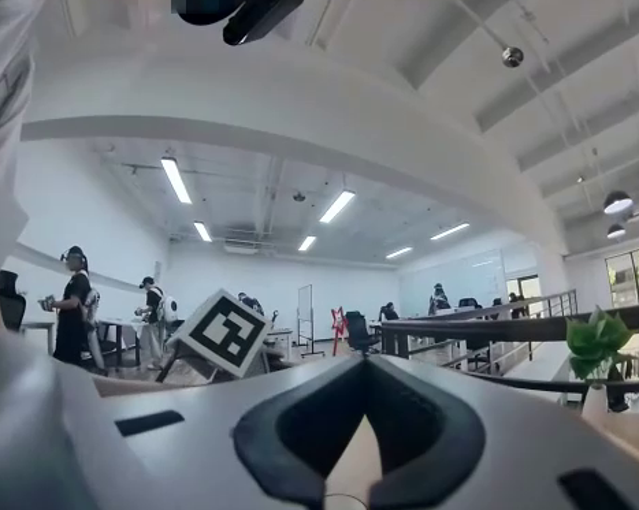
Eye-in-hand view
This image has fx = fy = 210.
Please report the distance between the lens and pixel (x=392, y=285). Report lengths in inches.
241.3 inches
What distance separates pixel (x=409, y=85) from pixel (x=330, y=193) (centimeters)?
262.4 centimeters
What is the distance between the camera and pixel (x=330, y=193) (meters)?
4.243 meters
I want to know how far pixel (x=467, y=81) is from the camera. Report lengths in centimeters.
168.0 centimeters
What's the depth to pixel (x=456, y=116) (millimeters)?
2070 millimeters
